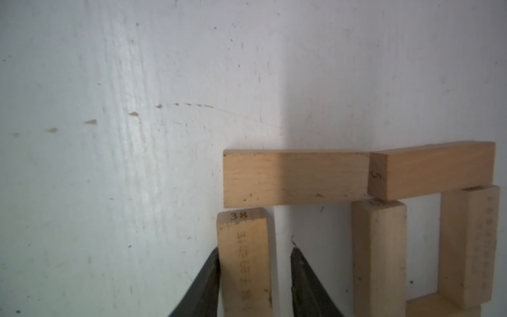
Suppose the image is cut down the middle and the two halves trade places. Would the light-tan wooden block at 409,172 then sit in the right-hand half? -> no
If I slice the image with a vertical cut through the gripper, which piece, left or right, would contain the light-tan wooden block at 409,172? -> right
